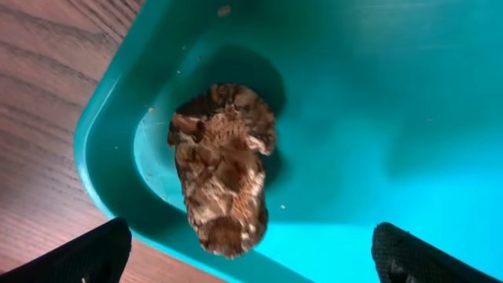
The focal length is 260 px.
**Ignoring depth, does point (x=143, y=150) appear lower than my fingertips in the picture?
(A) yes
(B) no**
B

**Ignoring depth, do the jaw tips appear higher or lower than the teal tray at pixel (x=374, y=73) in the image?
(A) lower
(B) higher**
A

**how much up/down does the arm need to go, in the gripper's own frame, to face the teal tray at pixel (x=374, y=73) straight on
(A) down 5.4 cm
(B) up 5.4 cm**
B

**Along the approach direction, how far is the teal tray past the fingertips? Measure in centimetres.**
2.2 cm

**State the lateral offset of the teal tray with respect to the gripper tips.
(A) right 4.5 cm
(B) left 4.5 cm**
A

